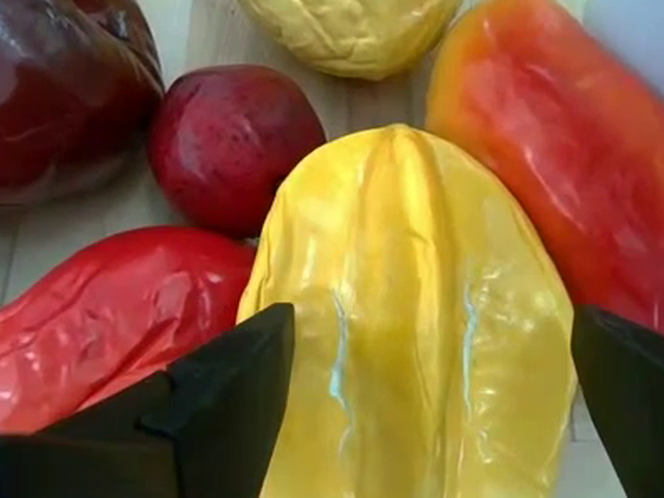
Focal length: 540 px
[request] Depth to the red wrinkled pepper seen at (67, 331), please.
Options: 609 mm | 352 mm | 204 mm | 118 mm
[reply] 118 mm
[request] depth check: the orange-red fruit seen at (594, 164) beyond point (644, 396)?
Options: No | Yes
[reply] Yes
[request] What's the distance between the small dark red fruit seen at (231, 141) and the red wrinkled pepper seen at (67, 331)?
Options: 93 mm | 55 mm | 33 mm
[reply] 55 mm
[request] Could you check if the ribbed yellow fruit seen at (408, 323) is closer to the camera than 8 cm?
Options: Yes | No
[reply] No
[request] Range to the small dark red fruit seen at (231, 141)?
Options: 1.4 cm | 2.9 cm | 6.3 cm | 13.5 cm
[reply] 13.5 cm
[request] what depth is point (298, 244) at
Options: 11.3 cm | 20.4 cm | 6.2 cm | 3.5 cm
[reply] 11.3 cm
